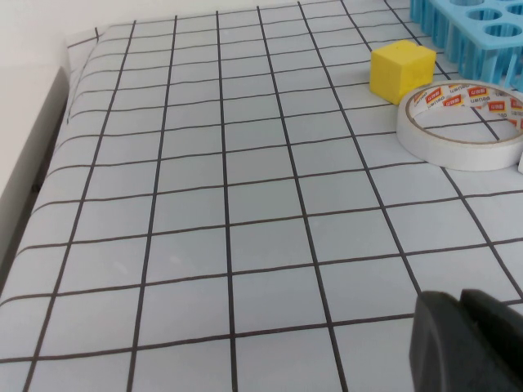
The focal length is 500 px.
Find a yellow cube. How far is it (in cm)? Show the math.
Location: (400, 69)
Opposite edges: (370, 70), (433, 74)
Apparent size = √((433 − 370)² + (74 − 70)²) = 63 px
Physical size ≈ 5.0 cm
Depth = focal length × physical size ÷ apparent size = 500 × 5.0 ÷ 63 = 39.7 cm
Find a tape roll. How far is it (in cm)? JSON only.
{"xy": [458, 147], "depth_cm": 33.1}
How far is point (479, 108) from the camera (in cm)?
39.5
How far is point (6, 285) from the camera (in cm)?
29.2
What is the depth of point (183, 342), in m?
0.252
